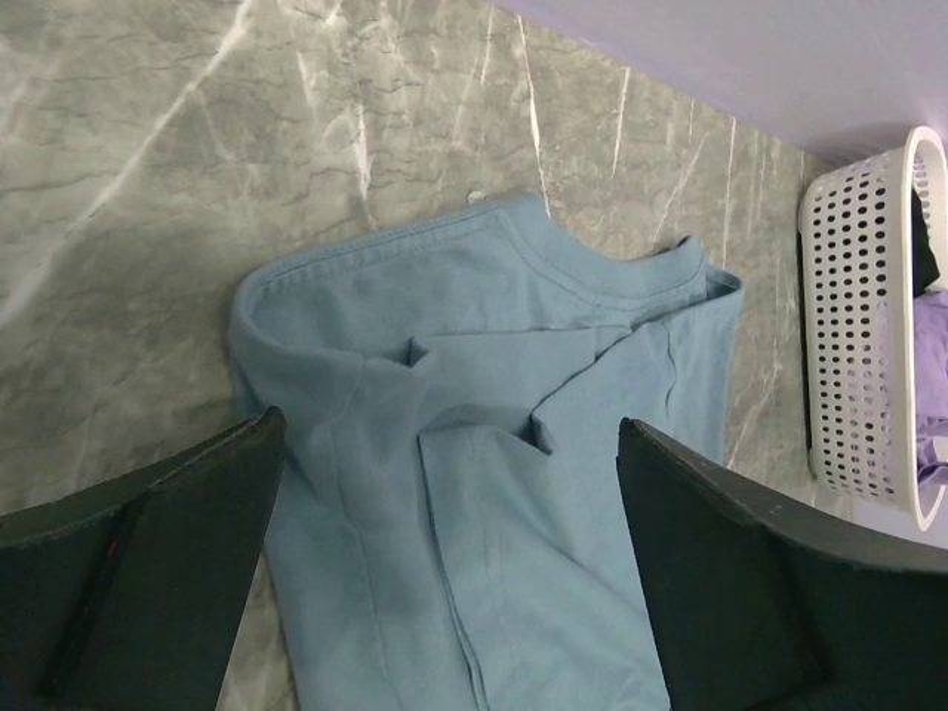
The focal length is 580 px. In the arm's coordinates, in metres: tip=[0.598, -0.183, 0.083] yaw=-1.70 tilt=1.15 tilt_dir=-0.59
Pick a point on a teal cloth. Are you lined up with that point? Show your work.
Teal cloth: pixel (452, 363)
Spot straight below the gripper: (344, 422)
Error right in the picture ~ 0.054 m
Error up in the picture ~ 0.022 m
Picture right, in the arm's axes = (cos(yaw), sin(yaw)) = (cos(-1.70), sin(-1.70)) = (-0.129, -0.992)
Picture up, in the arm's axes = (-sin(yaw), cos(yaw)) = (0.992, -0.129)
Move = error right * picture right + error up * picture up = 0.054 * (-0.129, -0.992) + 0.022 * (0.992, -0.129) = (0.015, -0.056) m
Goal = tip + move = (0.598, -0.183) + (0.015, -0.056) = (0.613, -0.239) m
Length of the move = sqrt(0.015**2 + (-0.056)**2) = 0.058 m
Lined up (within 0.02 m)? 0.058 >= 0.02, so no
